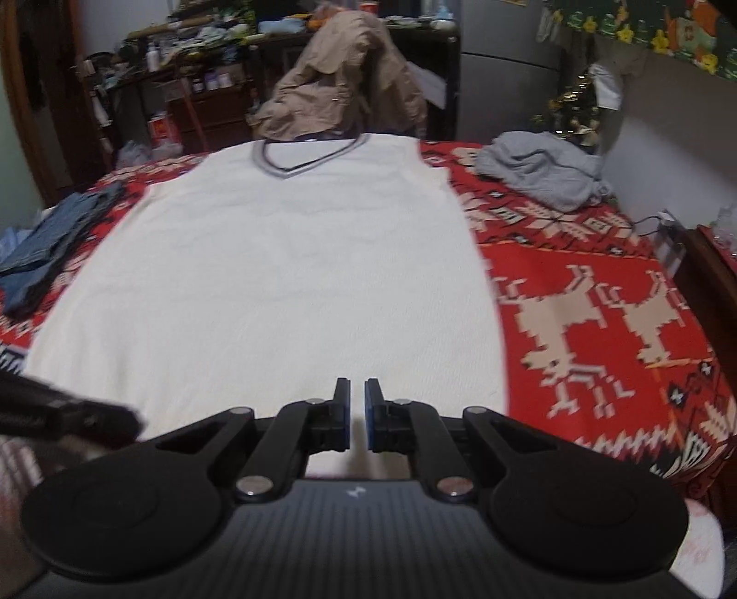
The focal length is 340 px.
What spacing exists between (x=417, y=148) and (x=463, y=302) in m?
0.241

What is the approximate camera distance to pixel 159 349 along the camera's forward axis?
198mm

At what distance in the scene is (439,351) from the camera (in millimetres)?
189

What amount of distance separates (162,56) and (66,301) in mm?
2039

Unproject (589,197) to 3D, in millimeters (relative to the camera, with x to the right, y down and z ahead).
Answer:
(261, -120, 306)

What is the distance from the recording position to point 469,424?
0.082 metres

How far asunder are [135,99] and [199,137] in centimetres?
77.4

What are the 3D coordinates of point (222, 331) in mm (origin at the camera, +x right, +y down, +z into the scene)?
(-85, 17, 206)

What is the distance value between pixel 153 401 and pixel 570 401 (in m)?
0.244

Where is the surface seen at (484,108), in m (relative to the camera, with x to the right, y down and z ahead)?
(0.621, -0.951, 1.386)

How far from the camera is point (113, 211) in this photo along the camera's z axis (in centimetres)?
34.4

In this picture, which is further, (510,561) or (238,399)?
(238,399)

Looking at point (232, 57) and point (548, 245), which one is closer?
point (548, 245)

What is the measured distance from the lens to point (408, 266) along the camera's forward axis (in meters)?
0.235

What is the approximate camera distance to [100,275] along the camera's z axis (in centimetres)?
25.2

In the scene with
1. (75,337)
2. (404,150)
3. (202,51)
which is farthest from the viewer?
(202,51)

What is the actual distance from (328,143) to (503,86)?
142.4 cm

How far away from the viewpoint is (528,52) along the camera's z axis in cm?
110.9

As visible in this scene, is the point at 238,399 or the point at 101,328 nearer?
the point at 238,399

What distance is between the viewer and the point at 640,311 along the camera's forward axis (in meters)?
0.201

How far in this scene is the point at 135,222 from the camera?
1.002 ft

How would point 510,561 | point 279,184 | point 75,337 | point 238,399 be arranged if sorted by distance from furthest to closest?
point 279,184 > point 75,337 > point 238,399 > point 510,561
